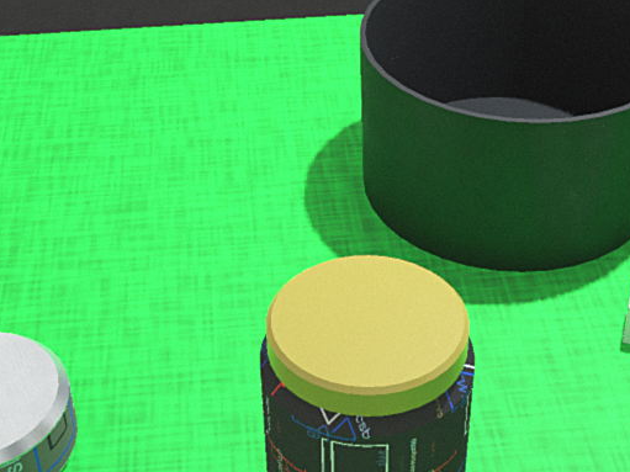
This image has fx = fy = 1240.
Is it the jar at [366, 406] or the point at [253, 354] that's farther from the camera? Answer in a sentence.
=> Of the pair the jar at [366, 406] and the point at [253, 354], the one farther out is the point at [253, 354].
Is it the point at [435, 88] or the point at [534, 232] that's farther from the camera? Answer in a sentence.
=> Of the pair the point at [435, 88] and the point at [534, 232], the one farther out is the point at [435, 88].
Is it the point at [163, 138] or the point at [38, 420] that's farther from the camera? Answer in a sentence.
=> Of the pair the point at [163, 138] and the point at [38, 420], the one farther out is the point at [163, 138].
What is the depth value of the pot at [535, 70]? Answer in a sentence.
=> From the viewpoint of this photo, the pot at [535, 70] is 75.3 centimeters away.
